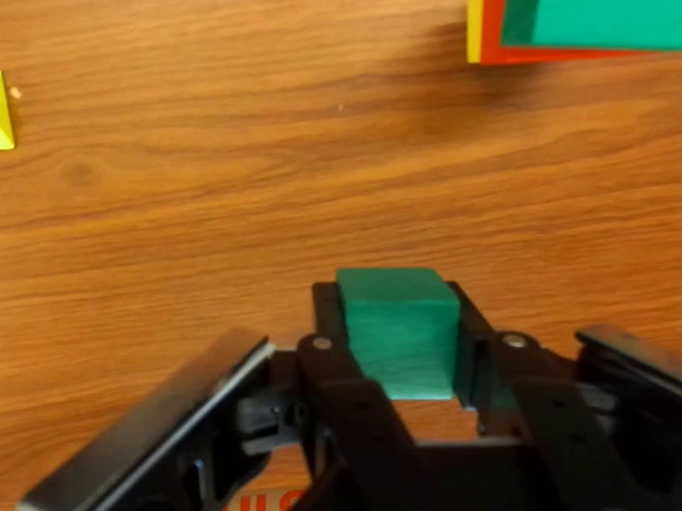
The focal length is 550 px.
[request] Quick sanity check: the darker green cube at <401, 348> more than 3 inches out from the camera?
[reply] yes
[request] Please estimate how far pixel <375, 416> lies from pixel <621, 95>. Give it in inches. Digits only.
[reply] 10.7
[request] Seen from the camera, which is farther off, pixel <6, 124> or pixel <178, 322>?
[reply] pixel <178, 322>
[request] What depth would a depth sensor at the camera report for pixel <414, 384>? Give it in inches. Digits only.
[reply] 6.1
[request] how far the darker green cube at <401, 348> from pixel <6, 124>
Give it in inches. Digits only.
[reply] 9.6
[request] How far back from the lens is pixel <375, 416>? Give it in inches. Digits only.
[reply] 3.7
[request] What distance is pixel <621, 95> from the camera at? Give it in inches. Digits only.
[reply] 11.7
